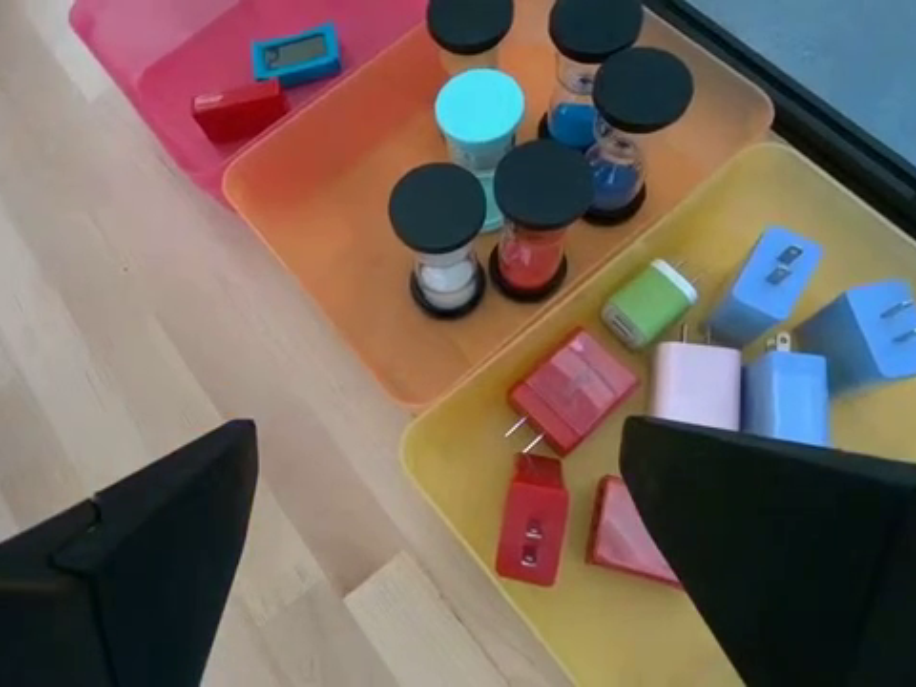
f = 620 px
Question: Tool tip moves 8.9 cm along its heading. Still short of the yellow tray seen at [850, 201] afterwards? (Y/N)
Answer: Y.

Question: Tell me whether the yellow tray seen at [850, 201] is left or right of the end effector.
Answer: Right.

